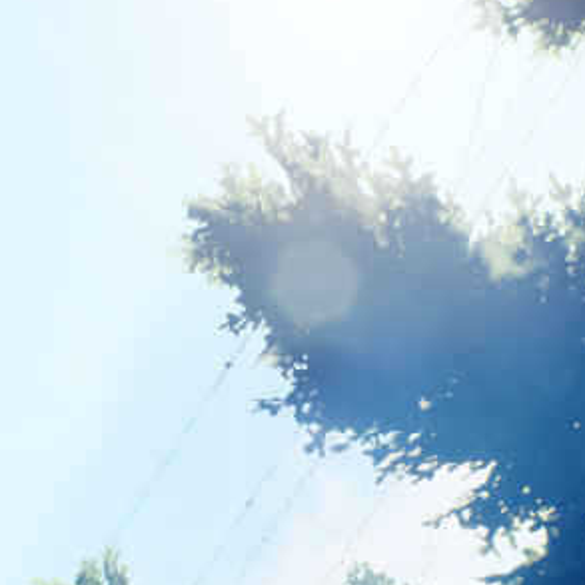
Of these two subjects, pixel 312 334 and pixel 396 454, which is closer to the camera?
pixel 312 334

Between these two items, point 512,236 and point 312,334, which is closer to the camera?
point 512,236

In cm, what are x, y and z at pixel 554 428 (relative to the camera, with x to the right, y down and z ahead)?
(236, 125, 559)

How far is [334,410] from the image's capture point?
699cm

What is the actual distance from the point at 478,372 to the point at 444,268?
1.34 metres

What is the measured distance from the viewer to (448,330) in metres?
6.41

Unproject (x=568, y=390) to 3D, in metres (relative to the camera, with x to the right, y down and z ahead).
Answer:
(2.40, 0.88, 5.43)

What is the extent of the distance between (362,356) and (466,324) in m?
1.27

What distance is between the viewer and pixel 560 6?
28.0 feet

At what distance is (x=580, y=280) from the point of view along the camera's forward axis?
5.44 m

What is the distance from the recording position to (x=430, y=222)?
24.2 feet

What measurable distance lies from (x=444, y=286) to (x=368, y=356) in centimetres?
104

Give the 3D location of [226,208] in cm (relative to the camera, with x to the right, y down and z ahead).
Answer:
(-89, -108, 899)

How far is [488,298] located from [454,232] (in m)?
0.72

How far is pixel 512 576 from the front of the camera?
5075 millimetres

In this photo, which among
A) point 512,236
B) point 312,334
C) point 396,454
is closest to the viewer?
point 512,236

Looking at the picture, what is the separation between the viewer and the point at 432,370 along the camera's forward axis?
21.4 feet

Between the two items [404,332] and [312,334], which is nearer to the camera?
[404,332]

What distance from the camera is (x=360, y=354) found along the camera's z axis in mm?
6435

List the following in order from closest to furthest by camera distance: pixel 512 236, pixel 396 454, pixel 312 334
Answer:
pixel 512 236 < pixel 312 334 < pixel 396 454

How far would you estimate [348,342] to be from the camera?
6656mm

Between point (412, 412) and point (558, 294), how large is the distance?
92.2 inches

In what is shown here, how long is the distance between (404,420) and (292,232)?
2619 millimetres
